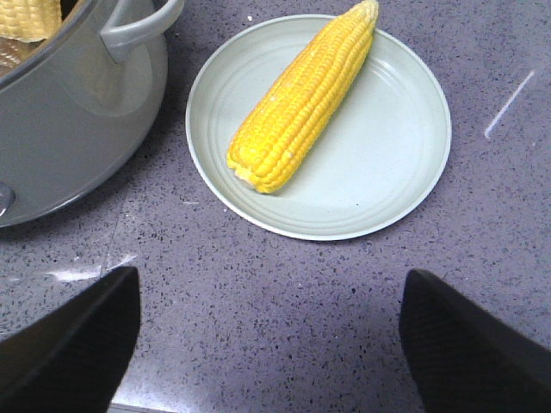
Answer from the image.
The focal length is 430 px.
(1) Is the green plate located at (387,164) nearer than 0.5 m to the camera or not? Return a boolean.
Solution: true
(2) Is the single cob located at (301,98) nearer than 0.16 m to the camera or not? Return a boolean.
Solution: false
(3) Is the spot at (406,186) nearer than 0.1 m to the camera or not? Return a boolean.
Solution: false
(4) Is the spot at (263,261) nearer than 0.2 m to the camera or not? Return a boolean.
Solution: false
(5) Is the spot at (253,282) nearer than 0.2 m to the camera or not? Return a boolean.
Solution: false
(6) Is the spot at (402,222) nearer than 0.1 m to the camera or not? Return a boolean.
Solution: false
